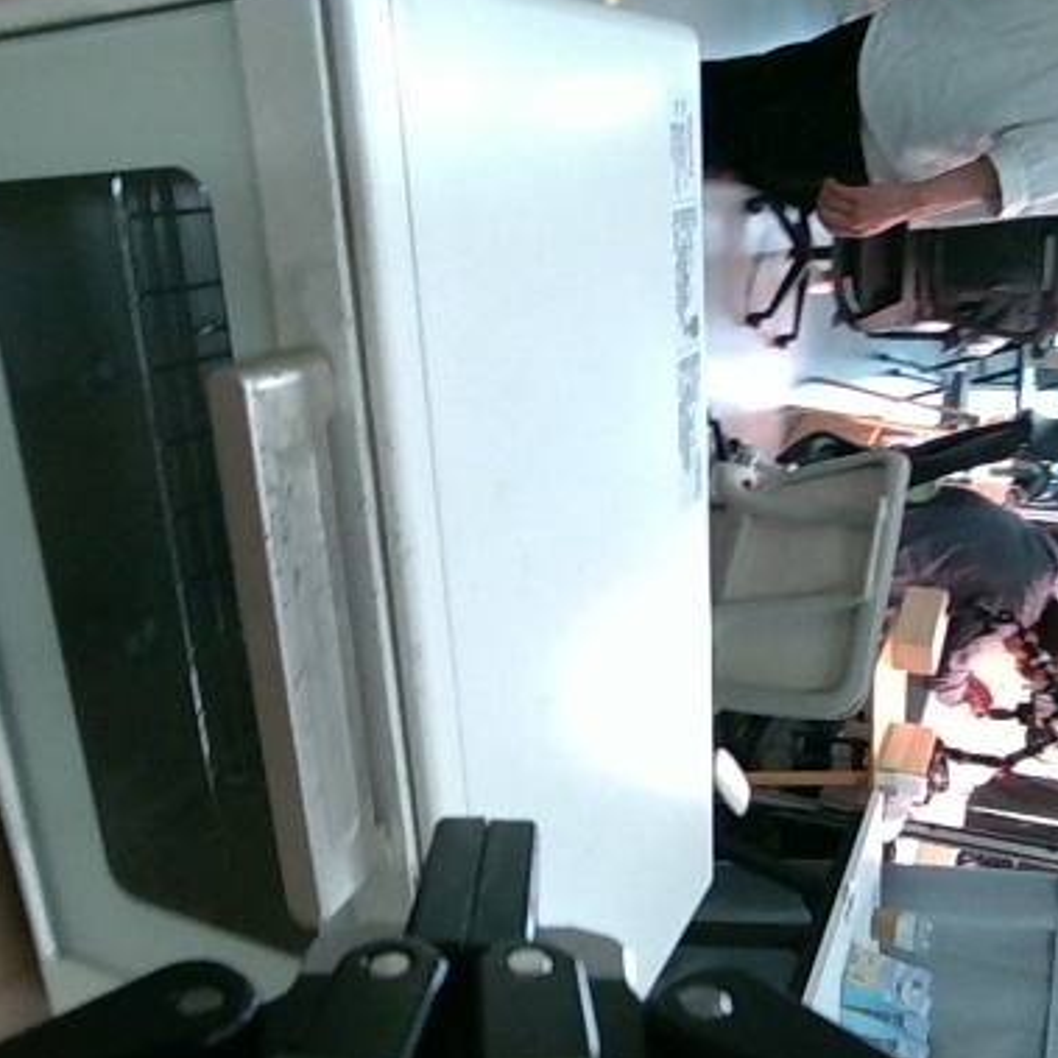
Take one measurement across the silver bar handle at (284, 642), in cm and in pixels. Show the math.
Actual size ≈ 2.4 cm
Opposite edges: (246, 647), (349, 635)
Size in pixels = √((349 - 246)² + (647 - 635)²) = 104 px
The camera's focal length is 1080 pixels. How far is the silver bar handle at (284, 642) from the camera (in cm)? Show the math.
Distance from the camera = focal length · actual size / size in pixels = 1080 · 2.4 / 104 = 24.9 cm
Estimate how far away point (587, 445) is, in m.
0.32
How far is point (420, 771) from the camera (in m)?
0.26
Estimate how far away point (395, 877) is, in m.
0.27
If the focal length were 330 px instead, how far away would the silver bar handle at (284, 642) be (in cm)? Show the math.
Distance from the camera = focal length · actual size / size in pixels = 330 · 2.4 / 104 = 7.6 cm
